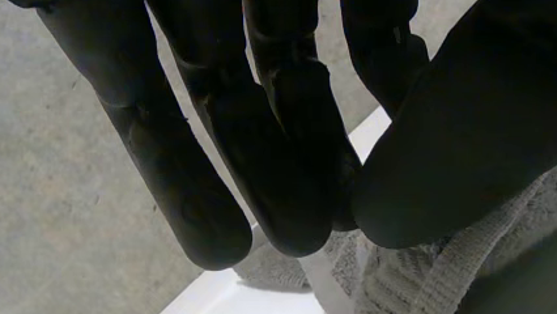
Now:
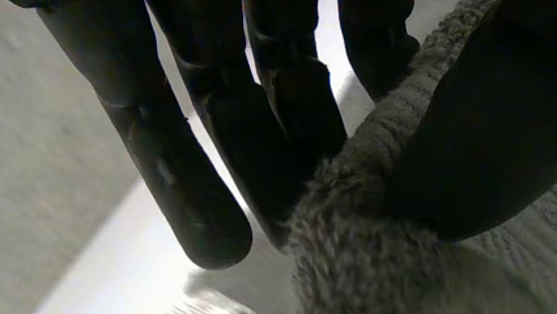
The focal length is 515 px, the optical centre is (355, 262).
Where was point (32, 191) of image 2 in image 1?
[113, 259]
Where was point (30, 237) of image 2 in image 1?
[103, 303]
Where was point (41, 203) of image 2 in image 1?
[119, 272]
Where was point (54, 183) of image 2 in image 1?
[135, 254]
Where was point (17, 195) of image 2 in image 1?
[99, 262]
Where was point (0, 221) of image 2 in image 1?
[79, 284]
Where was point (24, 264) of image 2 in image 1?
out of view
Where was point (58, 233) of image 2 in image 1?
[129, 302]
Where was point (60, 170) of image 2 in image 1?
[143, 243]
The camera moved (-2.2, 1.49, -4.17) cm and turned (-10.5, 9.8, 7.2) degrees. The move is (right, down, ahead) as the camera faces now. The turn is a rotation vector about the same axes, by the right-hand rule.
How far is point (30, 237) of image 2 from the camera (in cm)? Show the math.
In image 1: (103, 303)
Lens distortion: small
Without the rotation = (103, 303) rotated by (10.5, -9.8, -7.2) degrees = (-14, 248)
Disparity in x = -14 − 30 = -44 px
Pixels from centre = -14 − 355 = -369 px
Depth = (focal length × move right − pixels from centre × move ahead) / disparity = (515 × (-2.2) − (-369) × (-4.17)) / (-44) = (-1133 − 1538.73) / (-44) = -2671.73 / (-44) = 60.7 cm
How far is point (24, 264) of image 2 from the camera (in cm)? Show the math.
In image 1: out of view, so can't triangulate
Depth ≈ 61.8 cm
